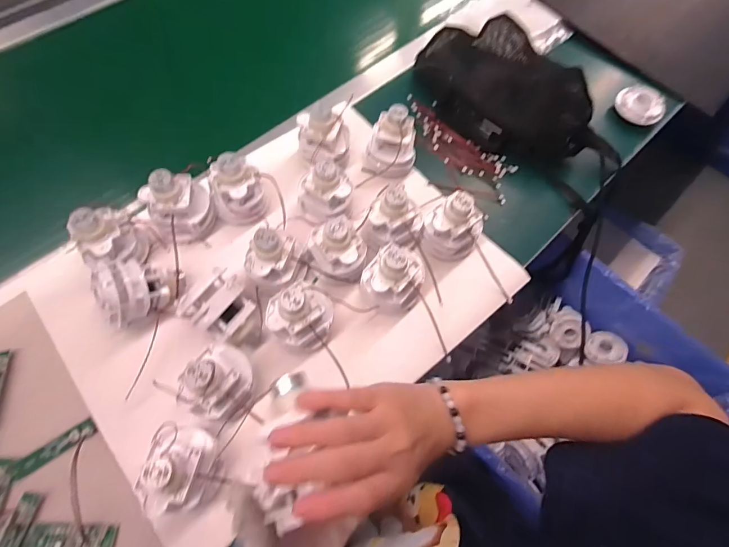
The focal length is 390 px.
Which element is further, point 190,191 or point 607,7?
point 607,7

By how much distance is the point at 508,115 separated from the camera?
1.797ft

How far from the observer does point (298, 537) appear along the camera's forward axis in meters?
0.263

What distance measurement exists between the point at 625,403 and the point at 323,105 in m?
0.434

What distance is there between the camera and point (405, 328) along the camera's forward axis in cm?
46.0

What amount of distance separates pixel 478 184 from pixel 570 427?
356 millimetres

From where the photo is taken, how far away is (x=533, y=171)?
0.552 metres

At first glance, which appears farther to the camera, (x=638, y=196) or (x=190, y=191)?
(x=638, y=196)

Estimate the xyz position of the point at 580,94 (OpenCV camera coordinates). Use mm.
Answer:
(280, -232, 505)

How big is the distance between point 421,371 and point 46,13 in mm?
872

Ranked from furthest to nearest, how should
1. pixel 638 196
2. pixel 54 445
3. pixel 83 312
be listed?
pixel 638 196 → pixel 83 312 → pixel 54 445

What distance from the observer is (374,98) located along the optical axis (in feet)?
2.027

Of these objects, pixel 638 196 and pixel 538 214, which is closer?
pixel 538 214

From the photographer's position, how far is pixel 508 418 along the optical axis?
28.2cm

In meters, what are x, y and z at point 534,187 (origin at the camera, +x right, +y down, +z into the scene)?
(0.243, -0.123, 0.555)

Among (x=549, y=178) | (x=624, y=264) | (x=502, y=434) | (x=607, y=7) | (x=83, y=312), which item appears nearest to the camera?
(x=502, y=434)

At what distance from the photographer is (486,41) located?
0.528 metres

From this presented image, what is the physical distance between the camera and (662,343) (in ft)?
2.234

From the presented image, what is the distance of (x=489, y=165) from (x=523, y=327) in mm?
363

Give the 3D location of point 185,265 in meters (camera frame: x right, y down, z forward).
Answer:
(-0.221, -0.010, 0.483)

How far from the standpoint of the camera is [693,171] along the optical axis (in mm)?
1497

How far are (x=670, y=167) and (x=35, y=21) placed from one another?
194.8 centimetres

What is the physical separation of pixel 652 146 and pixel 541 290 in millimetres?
1162
